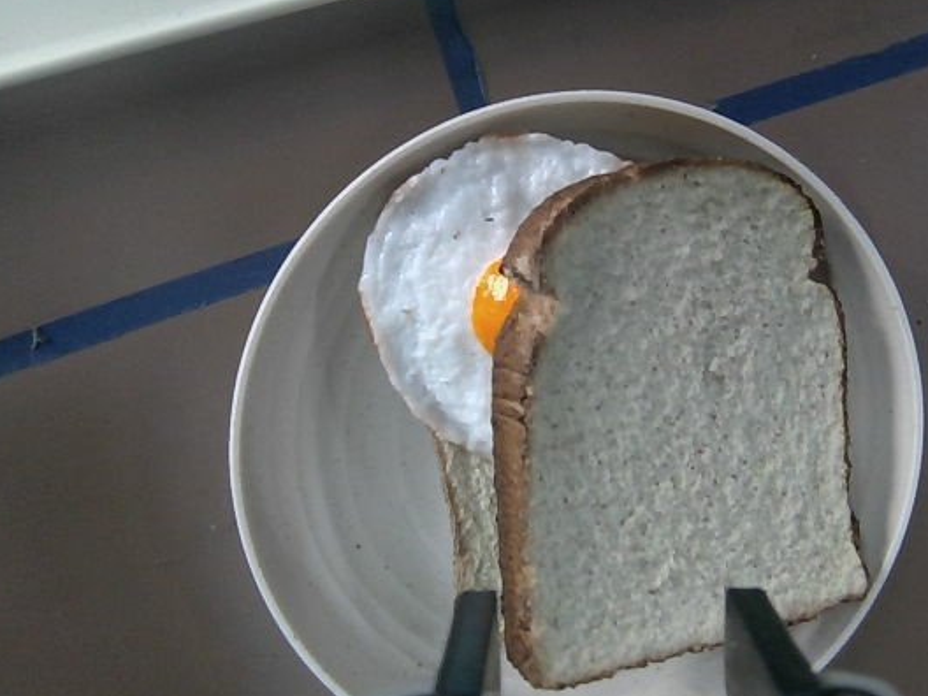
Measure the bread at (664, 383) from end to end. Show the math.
Real size ≈ 13.1 cm
Edges: (645, 166), (689, 650)
Apparent size = √((689 - 645)² + (650 - 166)²) = 486 px
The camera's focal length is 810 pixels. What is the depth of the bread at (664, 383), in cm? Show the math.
Depth = focal length · real size / apparent size = 810 · 13.1 / 486 = 21.8 cm
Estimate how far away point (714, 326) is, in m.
0.221
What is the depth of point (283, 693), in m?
0.254
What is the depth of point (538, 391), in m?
0.201
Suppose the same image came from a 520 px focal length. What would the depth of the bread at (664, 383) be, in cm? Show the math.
Depth = focal length · real size / apparent size = 520 · 13.1 / 486 = 14.0 cm
